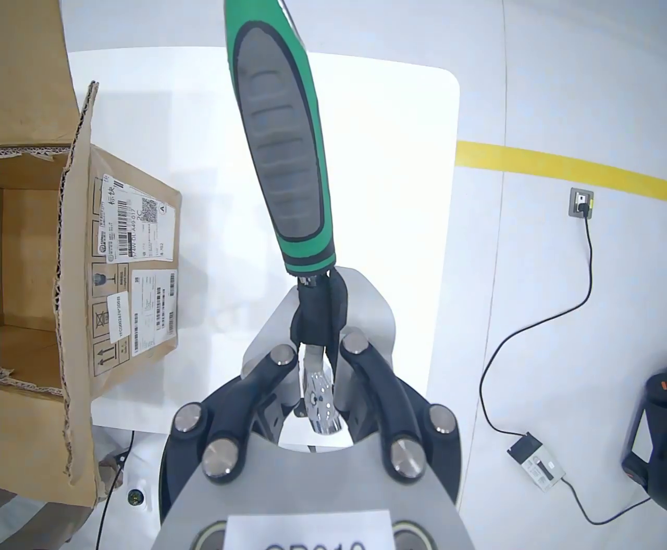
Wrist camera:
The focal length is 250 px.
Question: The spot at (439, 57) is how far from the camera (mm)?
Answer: It's about 982 millimetres away.

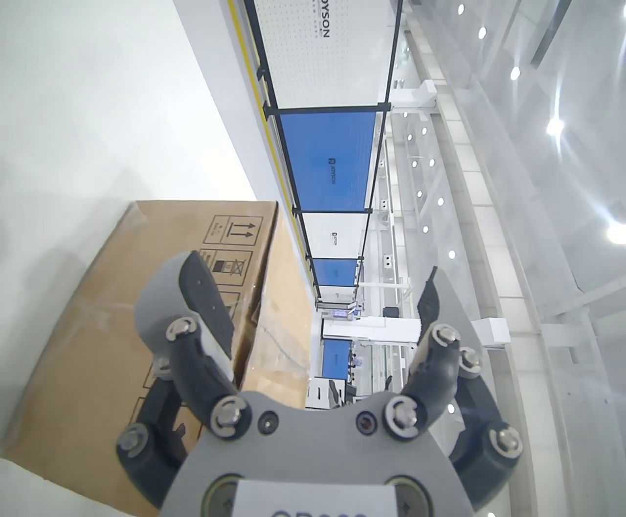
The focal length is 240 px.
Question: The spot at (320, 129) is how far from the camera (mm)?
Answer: It's about 2351 millimetres away.

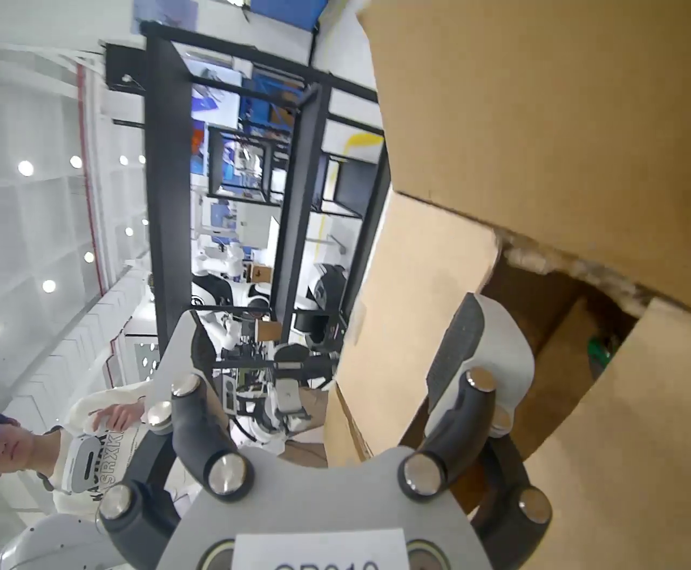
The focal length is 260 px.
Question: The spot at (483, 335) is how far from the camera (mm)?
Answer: It's about 82 millimetres away.

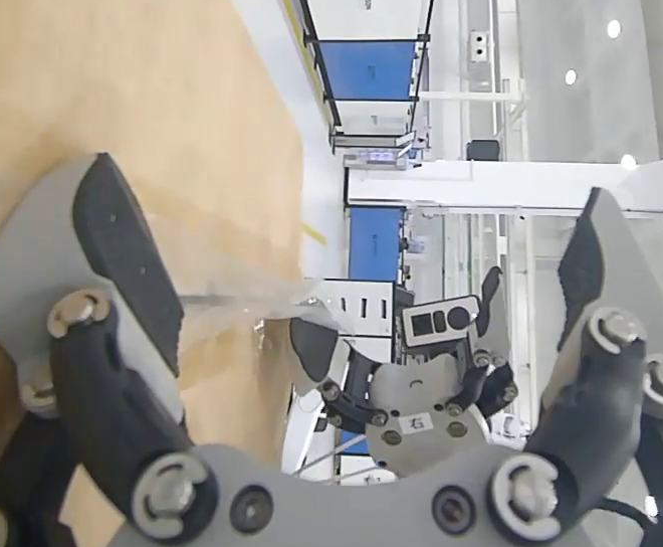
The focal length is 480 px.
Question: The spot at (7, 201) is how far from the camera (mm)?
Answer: It's about 90 millimetres away.

